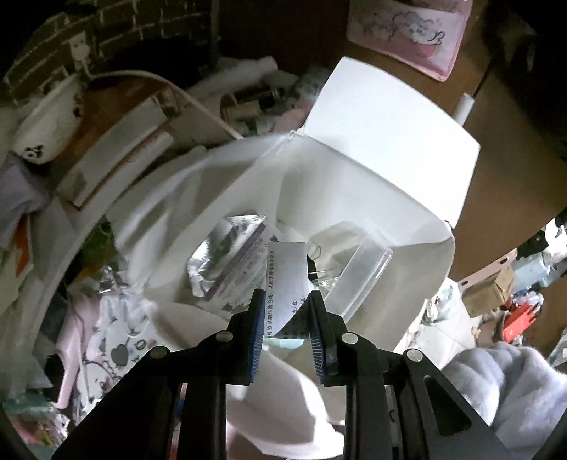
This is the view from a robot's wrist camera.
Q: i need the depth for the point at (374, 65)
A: About 27.1 cm from the camera.
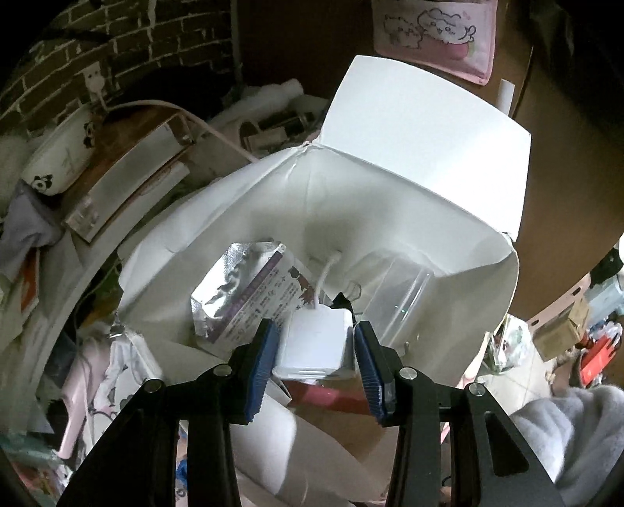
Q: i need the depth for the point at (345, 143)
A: About 13.1 cm from the camera.
